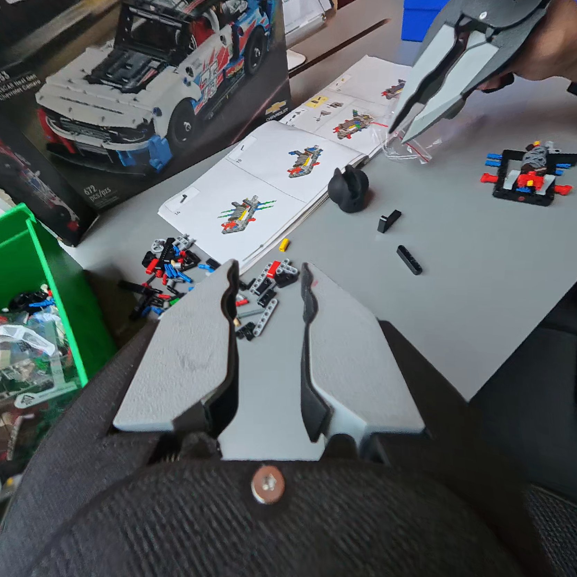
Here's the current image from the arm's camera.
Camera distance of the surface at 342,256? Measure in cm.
About 33.6 cm
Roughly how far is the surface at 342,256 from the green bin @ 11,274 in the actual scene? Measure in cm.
About 40.2 cm
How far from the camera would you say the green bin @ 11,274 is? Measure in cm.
About 31.9 cm
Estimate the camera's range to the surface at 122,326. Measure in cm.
About 31.2 cm
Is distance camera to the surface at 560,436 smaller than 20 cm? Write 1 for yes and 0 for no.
0
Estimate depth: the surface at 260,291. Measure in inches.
About 12.4 in
